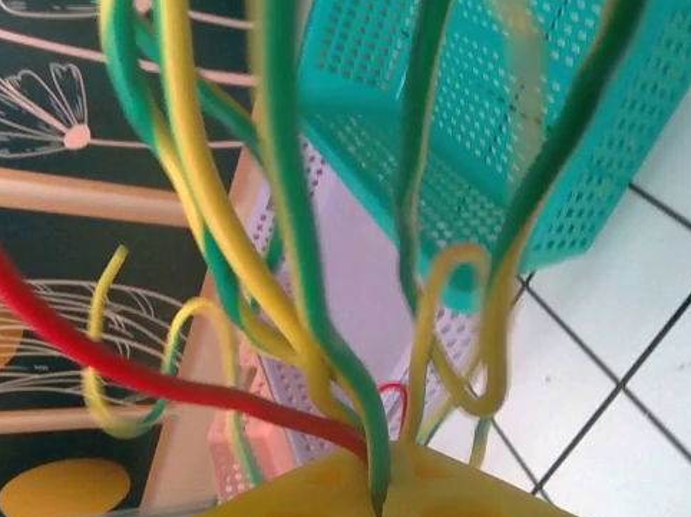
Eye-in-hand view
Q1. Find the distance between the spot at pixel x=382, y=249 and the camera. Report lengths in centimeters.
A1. Looks like 57.2 cm.

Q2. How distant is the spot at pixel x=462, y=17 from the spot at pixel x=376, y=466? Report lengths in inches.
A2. ~19.4 in

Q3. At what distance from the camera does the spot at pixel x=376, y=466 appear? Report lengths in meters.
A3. It's roughly 0.078 m from the lens.

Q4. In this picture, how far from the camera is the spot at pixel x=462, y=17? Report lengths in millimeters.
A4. I'd estimate 496 mm.

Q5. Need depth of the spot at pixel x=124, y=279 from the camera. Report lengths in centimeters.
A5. Looks like 68.4 cm.

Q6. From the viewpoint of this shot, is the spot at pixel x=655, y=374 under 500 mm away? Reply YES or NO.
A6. YES

